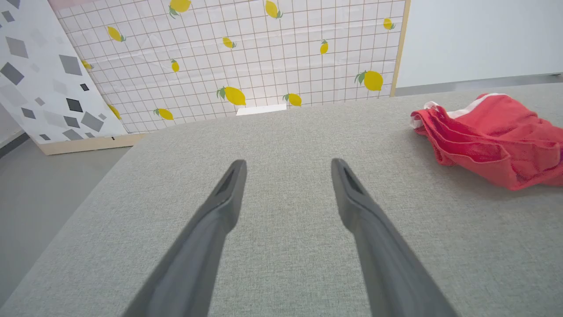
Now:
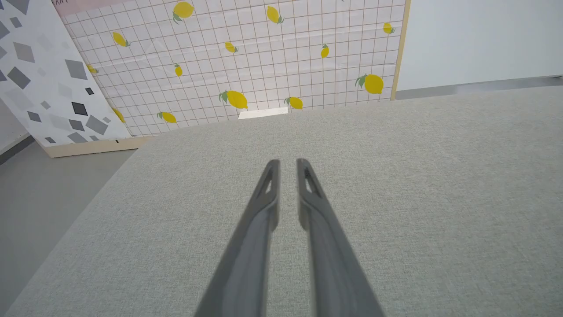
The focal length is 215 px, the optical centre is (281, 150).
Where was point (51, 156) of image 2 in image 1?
[46, 153]
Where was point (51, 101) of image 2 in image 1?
[45, 97]
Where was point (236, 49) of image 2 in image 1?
[234, 44]
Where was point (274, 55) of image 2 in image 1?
[272, 51]
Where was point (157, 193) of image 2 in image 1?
[153, 191]
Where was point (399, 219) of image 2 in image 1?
[403, 218]
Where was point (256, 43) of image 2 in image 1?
[254, 38]
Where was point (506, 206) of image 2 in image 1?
[512, 205]
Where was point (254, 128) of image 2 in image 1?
[253, 125]
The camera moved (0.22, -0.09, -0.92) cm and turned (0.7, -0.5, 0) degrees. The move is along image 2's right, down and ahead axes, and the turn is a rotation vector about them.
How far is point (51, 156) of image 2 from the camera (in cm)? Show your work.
In image 1: (46, 153)
Lens distortion: too large to triangulate
Estimated depth ≈ 118.7 cm
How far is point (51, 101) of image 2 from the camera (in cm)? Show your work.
In image 1: (45, 97)
Lens distortion: too large to triangulate
Estimated depth ≈ 95.8 cm
